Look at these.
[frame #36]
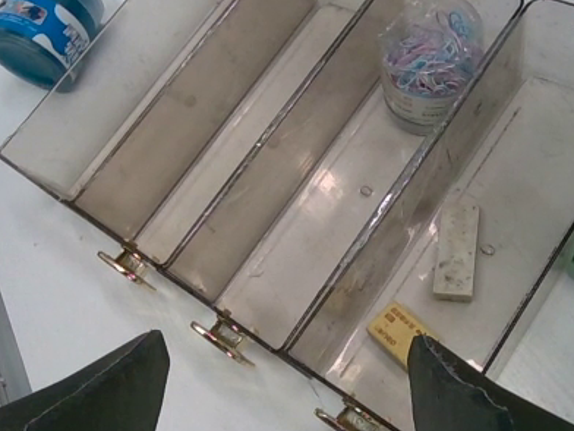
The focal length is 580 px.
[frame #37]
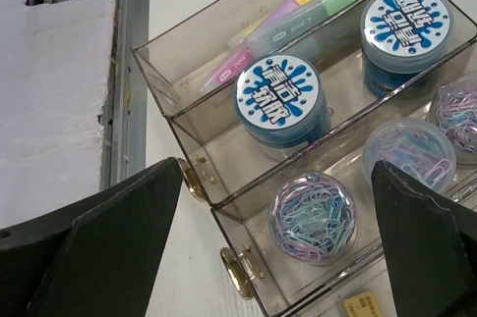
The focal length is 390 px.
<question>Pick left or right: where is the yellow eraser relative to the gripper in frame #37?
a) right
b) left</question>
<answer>a)</answer>
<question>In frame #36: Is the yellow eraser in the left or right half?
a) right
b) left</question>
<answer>a)</answer>
